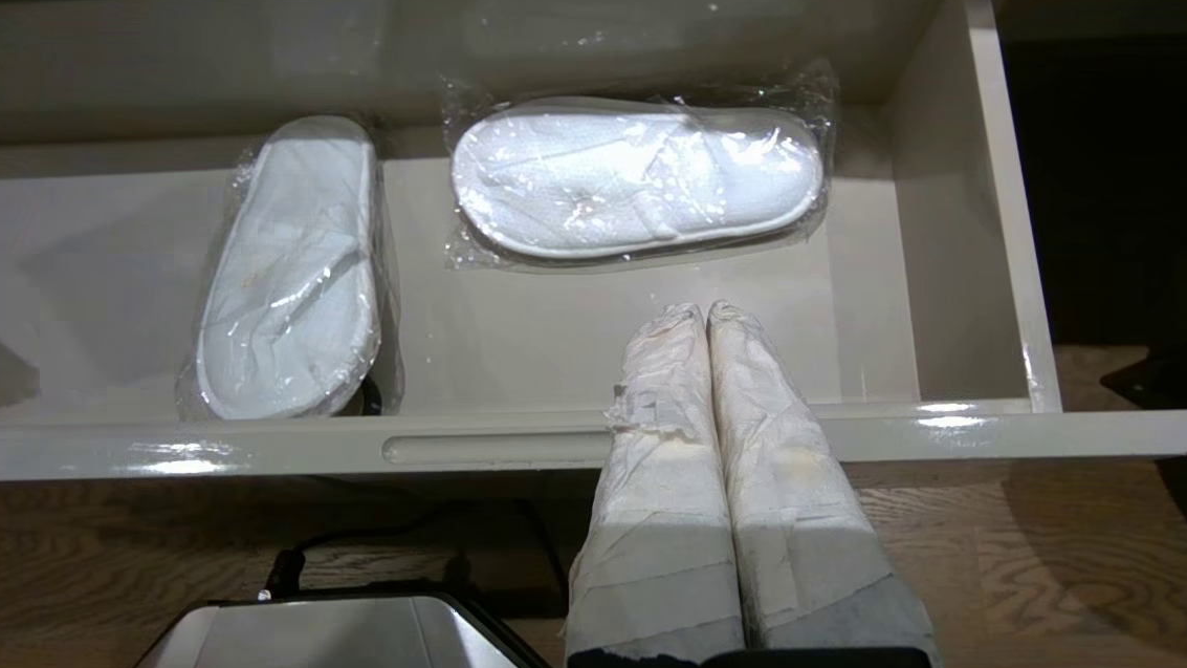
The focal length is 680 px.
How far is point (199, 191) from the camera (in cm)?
55.4
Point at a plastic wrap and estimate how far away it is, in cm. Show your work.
Pixel: (608, 175)
Edges: (452, 177), (831, 157)
Size in pixels = √((831 − 452)² + (177 − 157)²) = 380 px
Physical size ≈ 28.8 cm
Depth = focal length × physical size / size in pixels = 680 × 28.8 / 380 = 51.5 cm
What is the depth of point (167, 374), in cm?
51.1
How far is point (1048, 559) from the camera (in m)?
0.83
